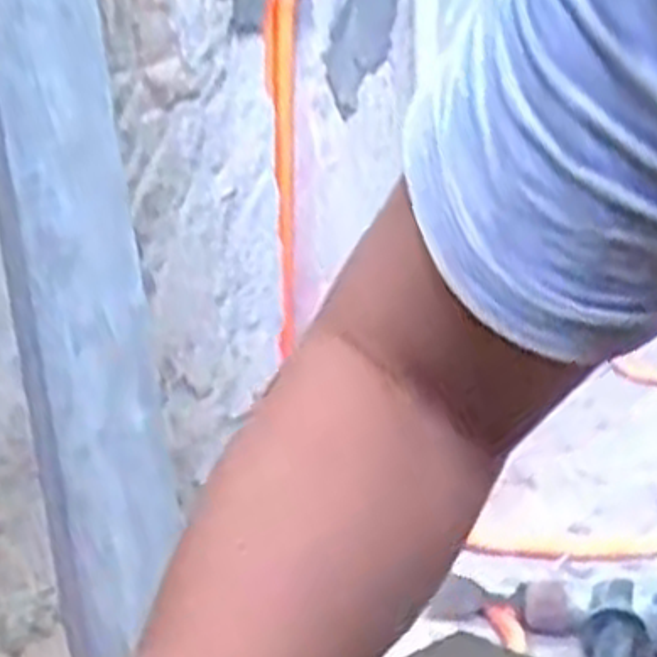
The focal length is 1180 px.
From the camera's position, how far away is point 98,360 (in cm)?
69.1

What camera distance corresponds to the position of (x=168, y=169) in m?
1.213

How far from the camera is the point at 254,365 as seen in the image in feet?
4.391

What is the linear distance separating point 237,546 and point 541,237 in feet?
0.491

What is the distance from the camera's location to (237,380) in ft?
4.314

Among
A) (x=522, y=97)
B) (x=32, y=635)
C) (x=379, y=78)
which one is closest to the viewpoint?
(x=522, y=97)

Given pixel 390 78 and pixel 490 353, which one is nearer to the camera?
pixel 490 353

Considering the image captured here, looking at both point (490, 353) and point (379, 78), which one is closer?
point (490, 353)

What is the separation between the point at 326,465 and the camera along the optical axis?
37.9cm

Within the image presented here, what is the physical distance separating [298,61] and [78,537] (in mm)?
820

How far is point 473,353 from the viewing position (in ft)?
1.267

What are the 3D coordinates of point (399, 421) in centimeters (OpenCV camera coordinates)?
(2.3, 3.0, 38.2)

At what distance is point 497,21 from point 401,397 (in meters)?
0.129

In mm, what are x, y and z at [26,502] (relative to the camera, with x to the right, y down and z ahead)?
(-279, 161, 1092)

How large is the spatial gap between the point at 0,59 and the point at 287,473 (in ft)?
1.197

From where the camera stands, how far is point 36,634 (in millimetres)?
1082

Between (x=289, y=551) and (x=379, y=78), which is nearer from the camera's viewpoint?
(x=289, y=551)

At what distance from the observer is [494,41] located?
0.986 feet

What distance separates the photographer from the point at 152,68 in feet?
3.788

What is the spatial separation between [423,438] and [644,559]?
1065 mm

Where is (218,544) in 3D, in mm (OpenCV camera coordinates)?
(-36, 70, 380)

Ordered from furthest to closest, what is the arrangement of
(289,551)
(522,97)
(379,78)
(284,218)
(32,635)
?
(379,78), (284,218), (32,635), (289,551), (522,97)
